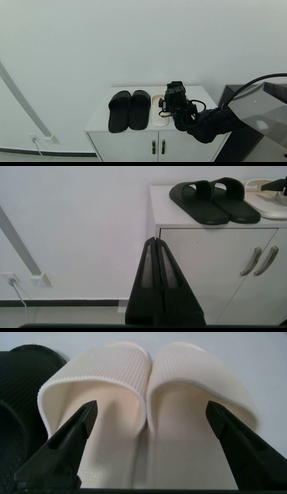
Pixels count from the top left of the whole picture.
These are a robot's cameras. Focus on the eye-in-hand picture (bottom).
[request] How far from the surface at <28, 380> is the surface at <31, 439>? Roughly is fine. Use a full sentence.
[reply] Taking depth into account, the surface at <31, 439> and the surface at <28, 380> are 7 cm apart.
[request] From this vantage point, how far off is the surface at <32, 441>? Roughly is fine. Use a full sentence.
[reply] The surface at <32, 441> has a depth from the camera of 16 cm.
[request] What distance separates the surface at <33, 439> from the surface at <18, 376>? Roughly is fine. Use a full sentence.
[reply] The distance of the surface at <33, 439> from the surface at <18, 376> is about 7 cm.
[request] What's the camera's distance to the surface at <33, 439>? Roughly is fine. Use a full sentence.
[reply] Along the camera's viewing axis, the surface at <33, 439> is 16 cm out.
